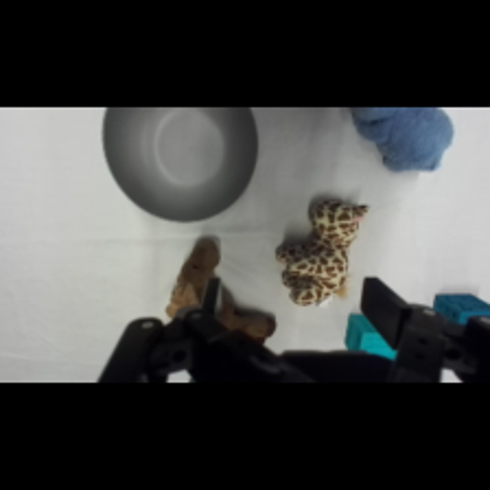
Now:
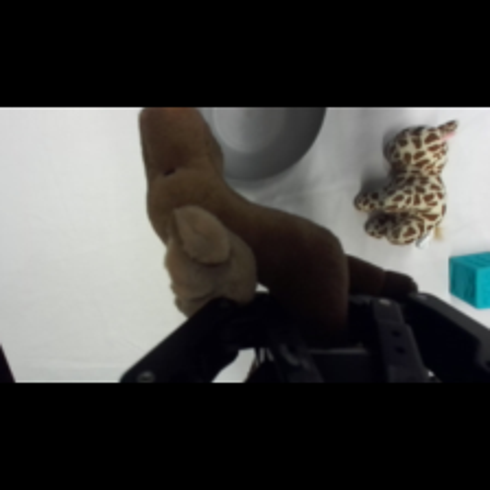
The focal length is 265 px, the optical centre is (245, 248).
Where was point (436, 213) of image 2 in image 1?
[334, 283]
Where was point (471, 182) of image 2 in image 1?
[377, 255]
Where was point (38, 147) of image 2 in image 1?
out of view
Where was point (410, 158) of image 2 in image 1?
[323, 229]
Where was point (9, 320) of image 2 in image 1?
out of view
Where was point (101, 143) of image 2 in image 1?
[33, 142]
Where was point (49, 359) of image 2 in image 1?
out of view
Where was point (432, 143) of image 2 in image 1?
[343, 221]
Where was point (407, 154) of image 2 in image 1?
[322, 225]
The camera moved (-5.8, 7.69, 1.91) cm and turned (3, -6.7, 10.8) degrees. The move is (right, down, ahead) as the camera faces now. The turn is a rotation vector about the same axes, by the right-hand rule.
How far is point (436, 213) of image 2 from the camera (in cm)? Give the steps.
In image 1: (334, 283)
Lens distortion: small
Corrected for the turn = (334, 283) rotated by (-3, 6.7, -10.8) degrees = (377, 278)
Disparity in y = 278 - 213 = 65 px
Pixels from centre = 278 - 248 = 30 px
Depth = (focal length · move down - pixels from centre · move ahead) / disparity = (265 · 7.69 - 30 · 1.91) / 65 = (2037.85 - 57.3) / 65 = 1980.55 / 65 = 30.5 cm
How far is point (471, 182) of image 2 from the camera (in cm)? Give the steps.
In image 1: (377, 255)
Lens distortion: small
Corrected for the turn = (377, 255) rotated by (-3, 6.7, -10.8) degrees = (418, 240)
Disparity in y = 240 - 182 = 58 px
Pixels from centre = 240 - 248 = -8 px
Depth = (focal length · move down - pixels from centre · move ahead) / disparity = (265 · 7.69 - (-8) · 1.91) / 58 = (2037.85 - (-15.28)) / 58 = 2053.13 / 58 = 35.4 cm
